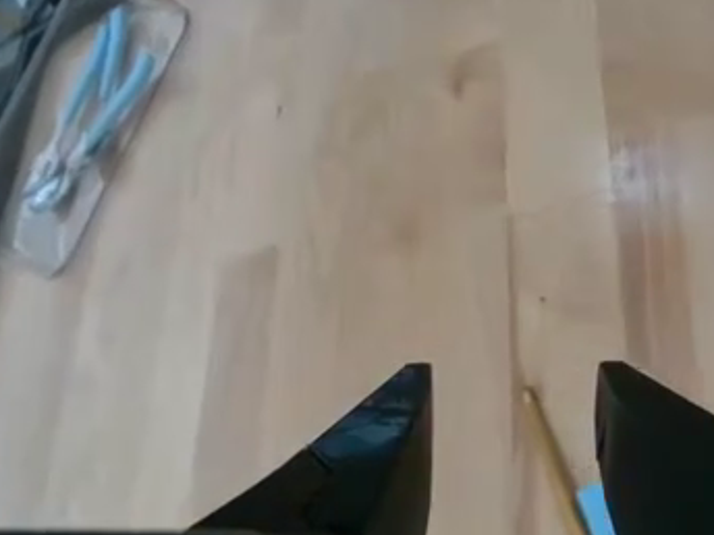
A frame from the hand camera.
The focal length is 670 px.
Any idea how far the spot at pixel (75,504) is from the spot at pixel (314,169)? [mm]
Roughly 244 millimetres.
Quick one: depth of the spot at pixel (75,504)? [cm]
Roughly 41.6 centimetres.
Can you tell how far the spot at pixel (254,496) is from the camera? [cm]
Roughly 6.6 centimetres.
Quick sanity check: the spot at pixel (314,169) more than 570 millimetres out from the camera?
No.
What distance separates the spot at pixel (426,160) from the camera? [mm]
Roughly 328 millimetres.
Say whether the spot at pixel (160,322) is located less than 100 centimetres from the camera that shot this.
Yes.
